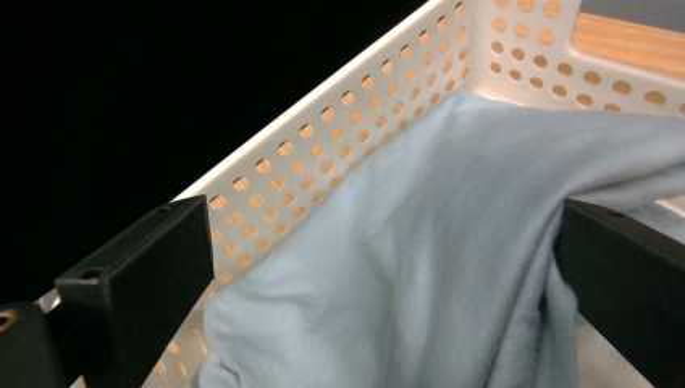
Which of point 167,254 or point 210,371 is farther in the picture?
point 210,371

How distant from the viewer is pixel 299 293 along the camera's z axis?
0.18m

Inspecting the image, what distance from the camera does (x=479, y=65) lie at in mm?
244

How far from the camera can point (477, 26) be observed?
223 mm

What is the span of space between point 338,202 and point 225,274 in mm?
80

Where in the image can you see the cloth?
[453, 267]

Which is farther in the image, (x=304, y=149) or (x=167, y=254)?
(x=304, y=149)

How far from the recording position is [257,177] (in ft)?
0.62

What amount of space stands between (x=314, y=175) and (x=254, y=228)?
1.86 inches

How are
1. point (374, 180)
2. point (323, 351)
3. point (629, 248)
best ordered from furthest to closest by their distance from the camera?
point (374, 180), point (323, 351), point (629, 248)

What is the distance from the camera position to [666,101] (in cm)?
16.9

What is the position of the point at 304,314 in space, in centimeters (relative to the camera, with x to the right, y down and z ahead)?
(-1.9, 6.0, 17.4)

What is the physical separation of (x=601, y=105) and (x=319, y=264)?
0.592 ft

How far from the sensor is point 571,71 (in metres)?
0.20

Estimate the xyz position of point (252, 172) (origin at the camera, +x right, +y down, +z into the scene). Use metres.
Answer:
(-0.047, -0.011, 0.185)

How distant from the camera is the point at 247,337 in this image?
0.17 m

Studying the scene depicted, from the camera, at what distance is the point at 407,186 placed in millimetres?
197

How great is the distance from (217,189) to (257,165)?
0.02 m
